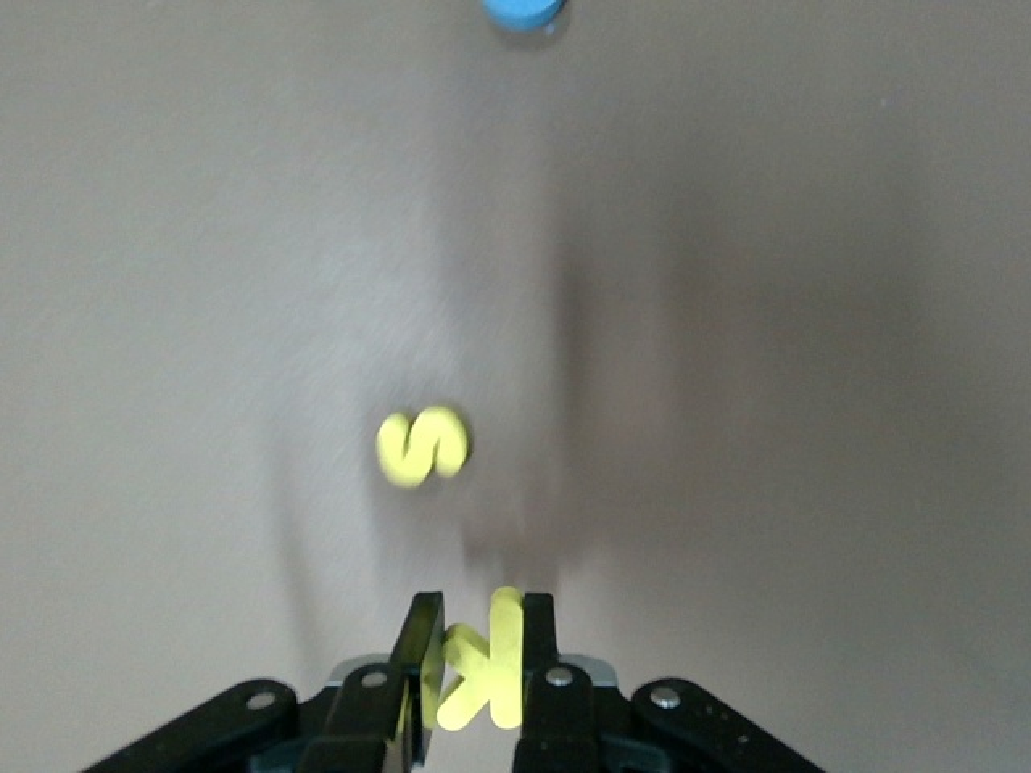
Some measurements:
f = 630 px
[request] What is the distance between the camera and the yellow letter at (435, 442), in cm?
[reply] approximately 18.0 cm
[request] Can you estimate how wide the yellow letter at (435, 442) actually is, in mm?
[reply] approximately 17 mm
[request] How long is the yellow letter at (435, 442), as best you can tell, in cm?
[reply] approximately 2.6 cm
